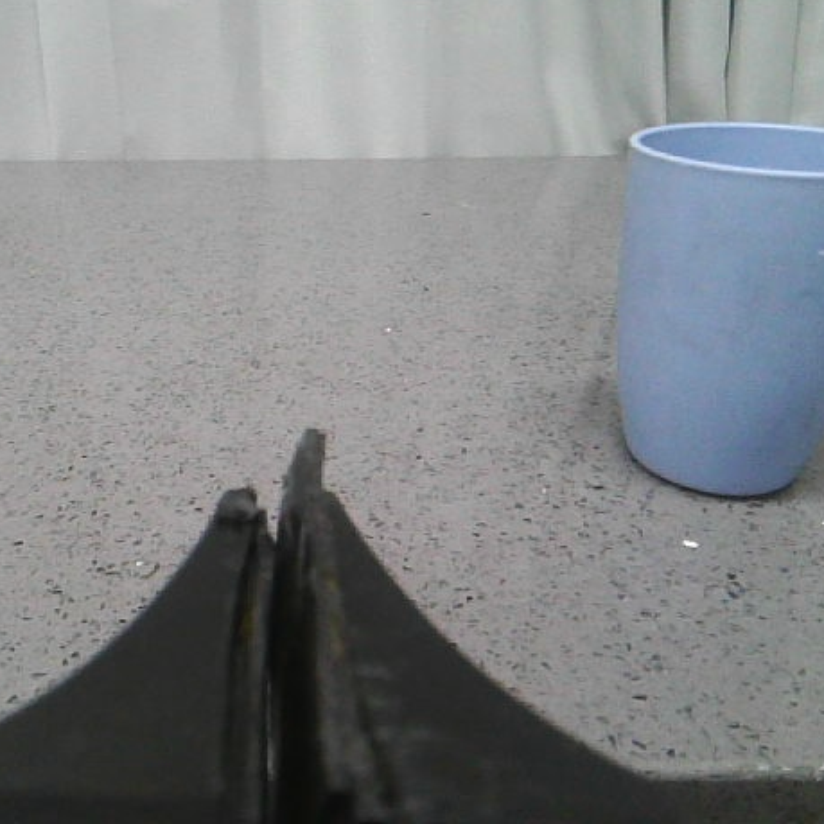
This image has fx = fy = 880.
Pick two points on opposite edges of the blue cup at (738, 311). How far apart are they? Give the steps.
Actual size: about 12.1 cm
Endpoints: (738, 124), (738, 496)
Size in pixels = 496 - 124 = 372 px
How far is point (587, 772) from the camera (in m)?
0.061
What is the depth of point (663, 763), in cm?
18.8
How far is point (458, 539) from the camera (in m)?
0.261
